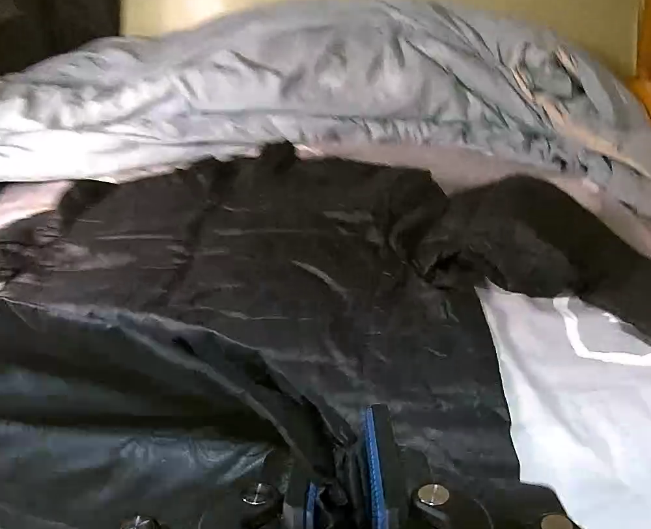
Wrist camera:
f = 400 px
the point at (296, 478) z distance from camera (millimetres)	82
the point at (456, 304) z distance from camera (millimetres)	336
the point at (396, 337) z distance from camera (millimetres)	301
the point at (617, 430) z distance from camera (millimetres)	222
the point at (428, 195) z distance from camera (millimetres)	479
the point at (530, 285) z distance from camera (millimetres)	346
